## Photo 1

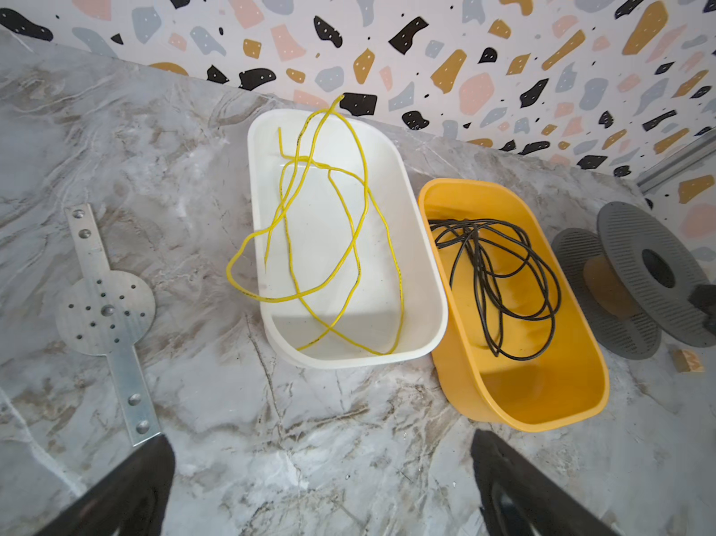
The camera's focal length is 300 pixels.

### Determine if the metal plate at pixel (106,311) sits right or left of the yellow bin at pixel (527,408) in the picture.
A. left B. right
A.

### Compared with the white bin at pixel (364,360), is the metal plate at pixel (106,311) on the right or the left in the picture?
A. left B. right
A.

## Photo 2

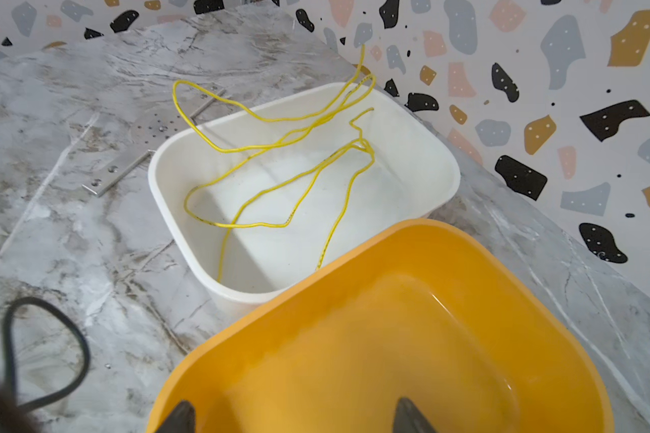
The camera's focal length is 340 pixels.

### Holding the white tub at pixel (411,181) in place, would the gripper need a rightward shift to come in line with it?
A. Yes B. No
A.

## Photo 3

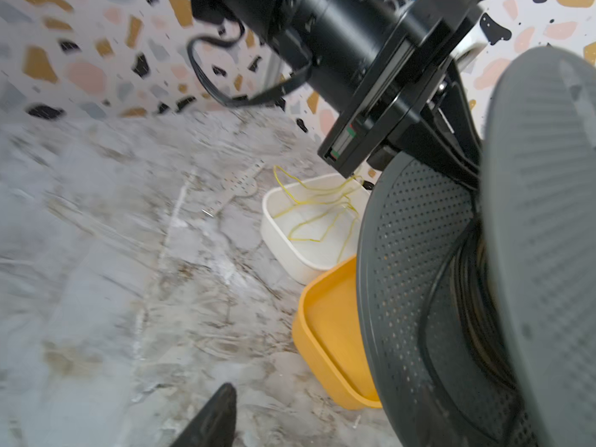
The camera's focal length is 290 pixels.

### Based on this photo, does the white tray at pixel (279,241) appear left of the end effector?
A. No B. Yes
B.

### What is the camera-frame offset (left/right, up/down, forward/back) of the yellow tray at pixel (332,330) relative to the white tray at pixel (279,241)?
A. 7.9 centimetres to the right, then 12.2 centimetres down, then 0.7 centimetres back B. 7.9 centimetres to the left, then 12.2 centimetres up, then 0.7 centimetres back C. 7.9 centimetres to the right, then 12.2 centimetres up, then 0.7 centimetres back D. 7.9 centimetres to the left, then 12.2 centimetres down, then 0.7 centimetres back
A.

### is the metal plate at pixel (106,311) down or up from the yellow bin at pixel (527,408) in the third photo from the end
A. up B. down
A.

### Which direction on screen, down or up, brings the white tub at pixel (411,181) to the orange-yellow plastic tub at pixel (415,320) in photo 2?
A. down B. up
A.

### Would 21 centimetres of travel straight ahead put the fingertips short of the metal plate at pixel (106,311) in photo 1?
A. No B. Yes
A.

